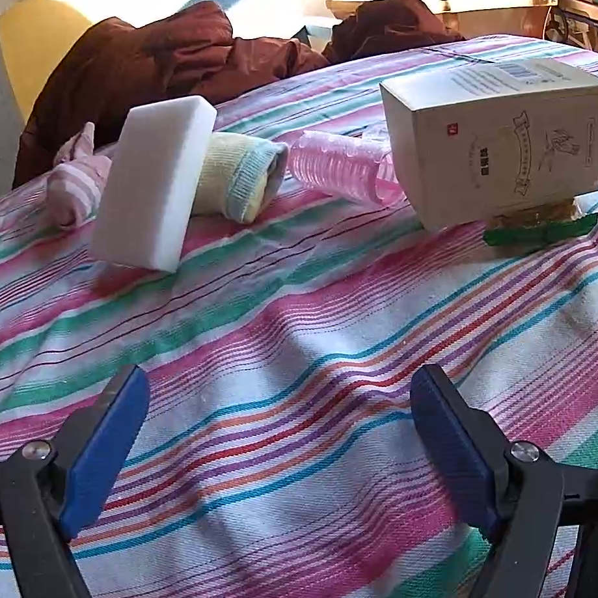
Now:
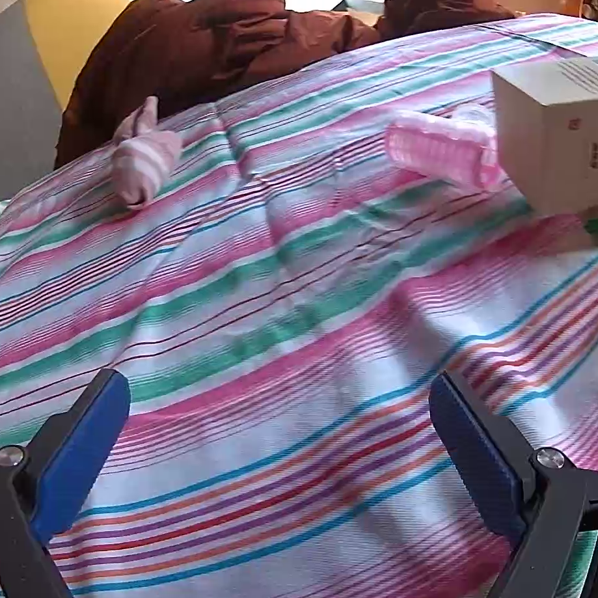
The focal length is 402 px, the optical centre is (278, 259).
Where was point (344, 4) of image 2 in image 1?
[304, 31]
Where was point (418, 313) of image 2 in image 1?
[286, 329]
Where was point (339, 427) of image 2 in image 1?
[192, 434]
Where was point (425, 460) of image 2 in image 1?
[272, 473]
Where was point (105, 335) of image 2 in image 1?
[23, 344]
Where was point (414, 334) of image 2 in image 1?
[282, 349]
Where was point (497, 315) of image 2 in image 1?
[371, 332]
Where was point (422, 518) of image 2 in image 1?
[256, 530]
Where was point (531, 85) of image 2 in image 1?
[411, 93]
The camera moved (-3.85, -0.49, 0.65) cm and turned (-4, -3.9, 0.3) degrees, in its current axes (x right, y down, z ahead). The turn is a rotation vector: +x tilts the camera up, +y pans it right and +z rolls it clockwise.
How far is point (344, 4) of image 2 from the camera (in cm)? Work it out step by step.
Same point in image 1: (304, 31)
Lens distortion: too large to triangulate
Estimated depth: about 81.6 cm
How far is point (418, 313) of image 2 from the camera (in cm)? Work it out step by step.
Same point in image 1: (286, 329)
Lens distortion: too large to triangulate
Estimated depth: about 14.2 cm
